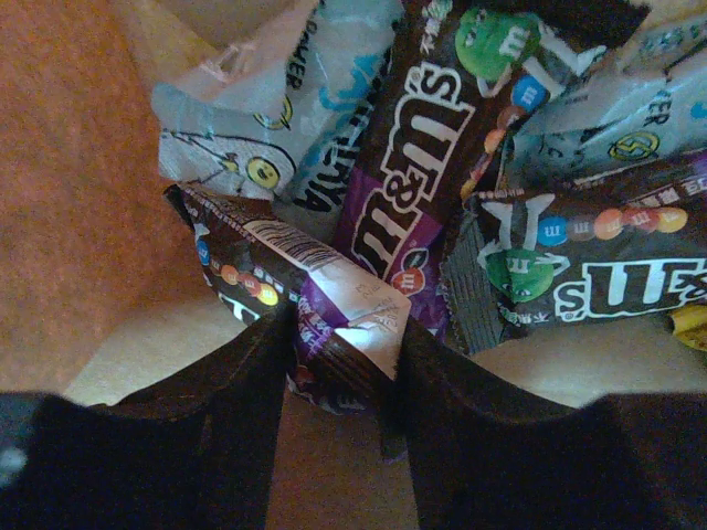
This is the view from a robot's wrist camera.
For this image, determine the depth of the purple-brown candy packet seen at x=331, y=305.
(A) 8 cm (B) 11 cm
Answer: B
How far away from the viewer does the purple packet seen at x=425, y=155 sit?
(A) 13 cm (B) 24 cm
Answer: A
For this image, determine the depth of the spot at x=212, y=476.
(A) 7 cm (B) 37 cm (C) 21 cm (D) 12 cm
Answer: A
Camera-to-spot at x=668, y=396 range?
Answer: 3 cm
